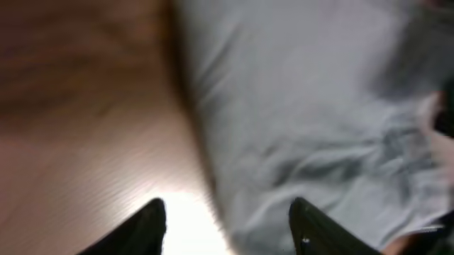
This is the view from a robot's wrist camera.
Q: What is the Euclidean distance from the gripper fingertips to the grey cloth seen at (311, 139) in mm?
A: 173 mm
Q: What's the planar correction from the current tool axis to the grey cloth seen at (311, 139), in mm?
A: right by 87 mm; down by 45 mm
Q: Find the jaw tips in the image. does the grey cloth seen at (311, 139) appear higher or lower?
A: higher
